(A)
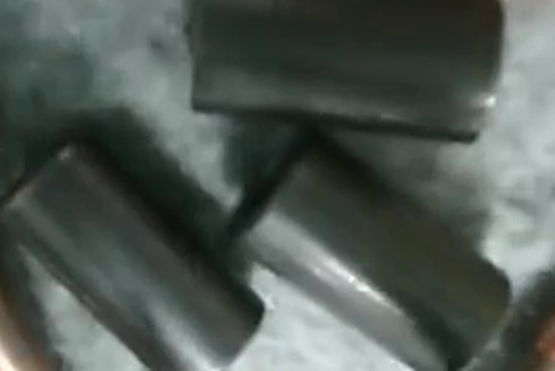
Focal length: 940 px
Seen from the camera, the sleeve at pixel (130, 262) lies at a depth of 11.6 cm.
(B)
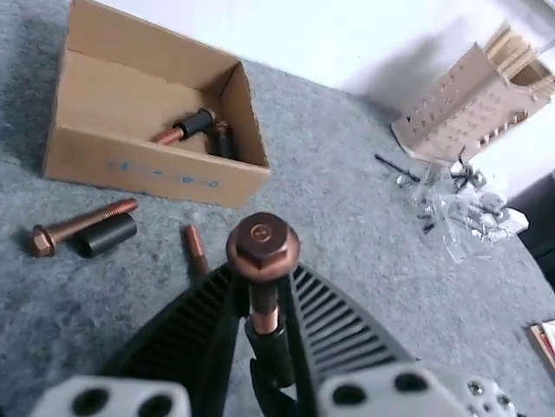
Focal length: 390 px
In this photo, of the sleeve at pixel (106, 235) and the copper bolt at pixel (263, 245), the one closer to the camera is the copper bolt.
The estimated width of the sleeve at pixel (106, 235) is 1.8 cm.
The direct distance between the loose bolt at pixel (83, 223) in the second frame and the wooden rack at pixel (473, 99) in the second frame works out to 48.0 cm.
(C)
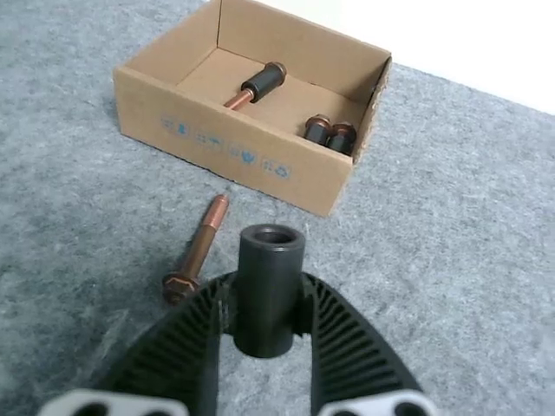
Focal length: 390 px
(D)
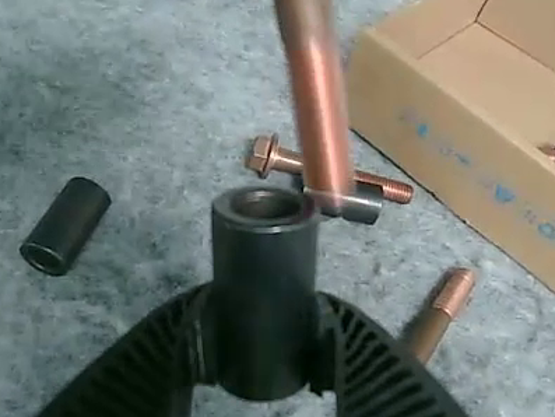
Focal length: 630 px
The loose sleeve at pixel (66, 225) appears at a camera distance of 22.5 cm.
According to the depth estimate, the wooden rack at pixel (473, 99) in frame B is 50.8 cm from the camera.
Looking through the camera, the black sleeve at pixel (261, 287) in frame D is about 10.8 cm away.
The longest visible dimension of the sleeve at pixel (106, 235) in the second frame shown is 3.5 cm.
